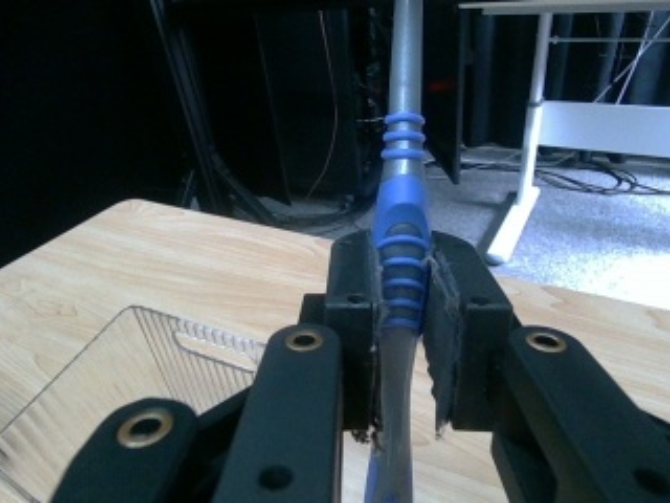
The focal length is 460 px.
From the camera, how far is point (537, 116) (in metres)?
1.432

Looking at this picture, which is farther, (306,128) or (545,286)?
(306,128)

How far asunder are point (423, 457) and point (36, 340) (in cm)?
35.7

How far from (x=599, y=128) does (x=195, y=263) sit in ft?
4.639

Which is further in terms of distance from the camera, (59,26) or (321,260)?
(59,26)

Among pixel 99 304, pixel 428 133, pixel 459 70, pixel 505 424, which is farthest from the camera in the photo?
pixel 428 133

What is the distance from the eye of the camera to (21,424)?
8.15 inches

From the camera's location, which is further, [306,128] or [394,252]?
[306,128]

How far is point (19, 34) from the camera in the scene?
3.407 feet

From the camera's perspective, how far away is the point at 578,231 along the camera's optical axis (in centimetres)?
148.1

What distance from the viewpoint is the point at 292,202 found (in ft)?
5.797

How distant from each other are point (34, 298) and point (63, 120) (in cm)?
87.4

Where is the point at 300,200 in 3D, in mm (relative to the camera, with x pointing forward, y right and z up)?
(1823, -135, 205)

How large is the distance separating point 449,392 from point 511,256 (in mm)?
1438

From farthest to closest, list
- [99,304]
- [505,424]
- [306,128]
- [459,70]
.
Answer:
[306,128] > [459,70] > [99,304] > [505,424]

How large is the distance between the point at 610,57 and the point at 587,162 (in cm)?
43.5

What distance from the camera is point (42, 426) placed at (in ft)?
0.708

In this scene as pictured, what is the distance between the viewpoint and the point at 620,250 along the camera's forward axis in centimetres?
137.3

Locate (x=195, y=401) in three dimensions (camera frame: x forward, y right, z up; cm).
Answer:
(27.4, -8.2, -8.9)

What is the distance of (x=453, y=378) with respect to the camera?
0.253 feet

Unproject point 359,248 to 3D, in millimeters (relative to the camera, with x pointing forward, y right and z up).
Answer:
(94, 5, 1)

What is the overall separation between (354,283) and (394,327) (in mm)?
19

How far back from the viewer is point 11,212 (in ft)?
3.573
